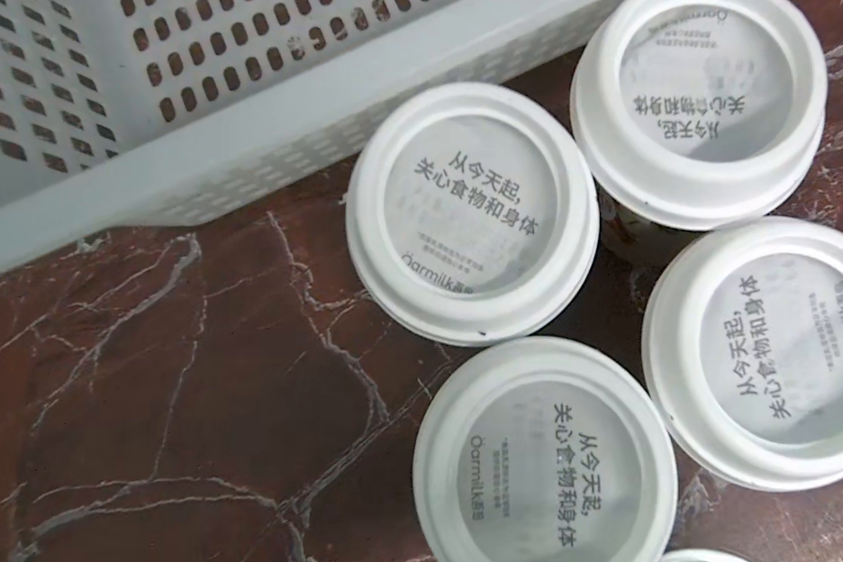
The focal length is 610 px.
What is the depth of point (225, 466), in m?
0.235
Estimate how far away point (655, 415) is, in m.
0.164
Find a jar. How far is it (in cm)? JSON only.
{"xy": [697, 96], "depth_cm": 18.4}
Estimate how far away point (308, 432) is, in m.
0.236
